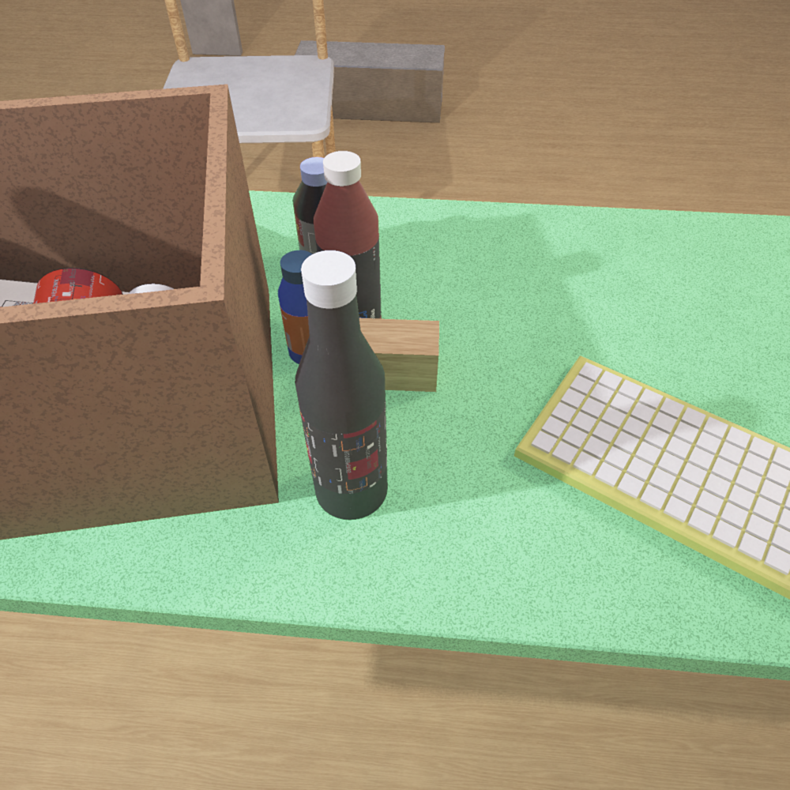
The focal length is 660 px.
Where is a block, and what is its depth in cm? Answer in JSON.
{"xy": [405, 351], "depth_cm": 57.9}
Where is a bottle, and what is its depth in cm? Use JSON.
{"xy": [351, 227], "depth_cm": 55.4}
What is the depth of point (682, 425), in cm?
56.6
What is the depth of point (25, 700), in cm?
119.9
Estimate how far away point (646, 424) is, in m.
0.57
